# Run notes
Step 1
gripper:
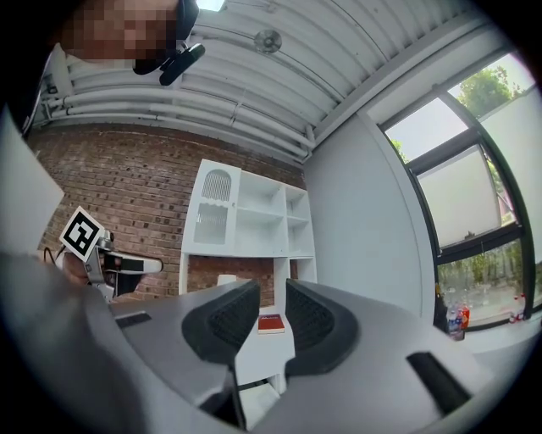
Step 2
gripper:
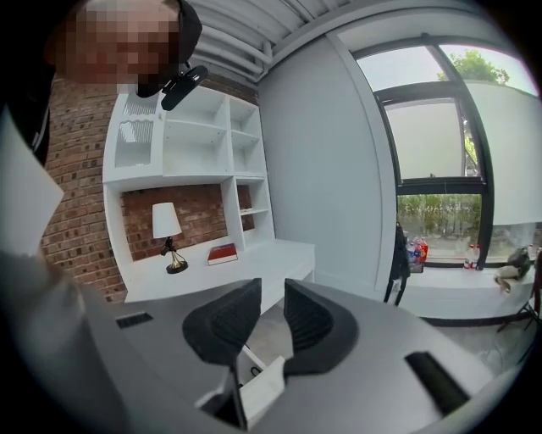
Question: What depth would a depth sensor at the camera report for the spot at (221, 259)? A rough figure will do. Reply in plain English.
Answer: From the lens, the spot at (221, 259) is about 27 inches away.

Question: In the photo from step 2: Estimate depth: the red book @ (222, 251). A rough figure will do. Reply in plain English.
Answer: The camera is separated from the red book @ (222, 251) by 30 inches.

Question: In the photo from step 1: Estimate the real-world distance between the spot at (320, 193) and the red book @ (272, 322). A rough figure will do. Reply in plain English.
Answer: A string stretched from the spot at (320, 193) to the red book @ (272, 322) would measure 56 inches.

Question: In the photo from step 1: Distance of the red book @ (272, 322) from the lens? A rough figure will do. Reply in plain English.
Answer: The z-distance from the camera to the red book @ (272, 322) is 29 inches.

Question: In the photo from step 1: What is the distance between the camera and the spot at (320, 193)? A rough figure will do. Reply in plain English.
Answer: Relative to the camera, the spot at (320, 193) sits at a depth of 60 inches.

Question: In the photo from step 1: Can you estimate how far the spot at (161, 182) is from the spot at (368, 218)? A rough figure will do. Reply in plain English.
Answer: Taking depth into account, the spot at (368, 218) and the spot at (161, 182) are 73 inches apart.

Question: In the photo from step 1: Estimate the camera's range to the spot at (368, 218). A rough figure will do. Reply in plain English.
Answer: The image puts the spot at (368, 218) at a depth of 38 inches.

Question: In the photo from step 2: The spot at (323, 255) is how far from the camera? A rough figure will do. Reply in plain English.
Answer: From the lens, the spot at (323, 255) is about 42 inches away.

